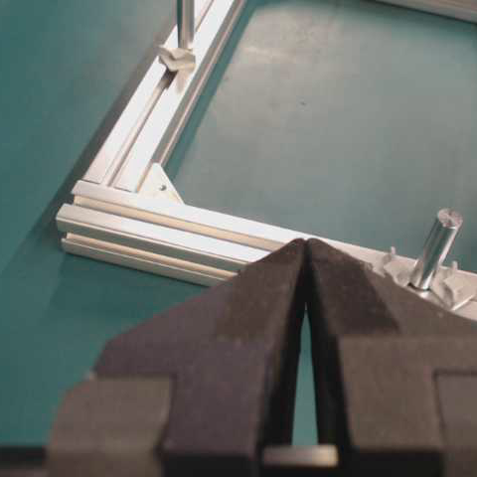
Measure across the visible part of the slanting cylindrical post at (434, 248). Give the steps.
True size ~ 1.2 cm
Opposite edges: (424, 244), (446, 254)
Size in the image = sqrt((446 - 424)**2 + (254 - 244)**2) = 24 px
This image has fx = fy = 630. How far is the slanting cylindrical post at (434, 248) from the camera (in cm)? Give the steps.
Distance = focal length * true size / size in the image = 630 * 1.2 / 24 = 31.5 cm
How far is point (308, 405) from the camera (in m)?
0.308
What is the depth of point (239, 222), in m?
0.351
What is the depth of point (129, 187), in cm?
36.1
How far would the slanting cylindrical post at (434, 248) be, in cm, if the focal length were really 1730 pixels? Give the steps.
Distance = focal length * true size / size in the image = 1730 * 1.2 / 24 = 86.5 cm
